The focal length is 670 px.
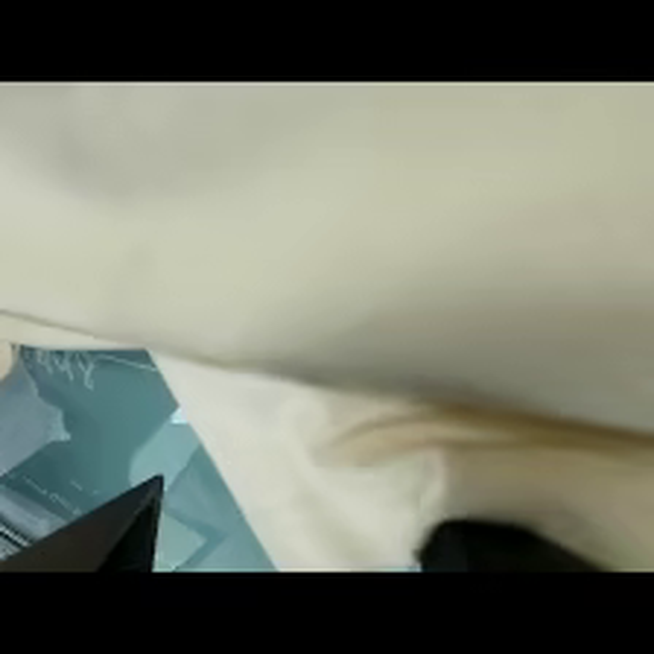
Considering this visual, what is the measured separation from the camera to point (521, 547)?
0.14 m

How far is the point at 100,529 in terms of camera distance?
152 millimetres

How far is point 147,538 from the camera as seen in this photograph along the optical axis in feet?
0.59

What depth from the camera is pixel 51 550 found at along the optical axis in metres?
0.14

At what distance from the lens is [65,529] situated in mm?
152

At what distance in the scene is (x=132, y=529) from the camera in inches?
6.39
